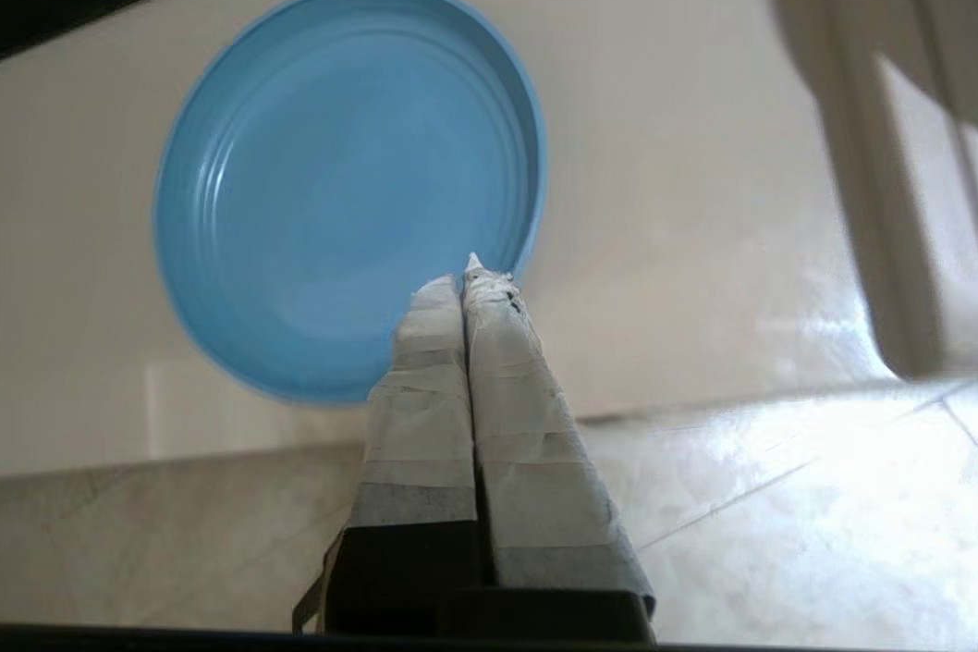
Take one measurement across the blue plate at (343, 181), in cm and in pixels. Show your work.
True size ≈ 19.7 cm
Opposite edges: (179, 316), (508, 48)
Apparent size = √((508 - 179)² + (316 - 48)²) = 424 px
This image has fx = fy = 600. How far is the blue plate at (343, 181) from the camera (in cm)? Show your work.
Depth = focal length × true size / apparent size = 600 × 19.7 / 424 = 27.9 cm
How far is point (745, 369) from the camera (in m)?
0.23
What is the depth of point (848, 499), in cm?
95.1
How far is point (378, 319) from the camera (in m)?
0.28
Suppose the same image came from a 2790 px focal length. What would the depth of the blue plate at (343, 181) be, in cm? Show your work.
Depth = focal length × true size / apparent size = 2790 × 19.7 / 424 = 129.6 cm
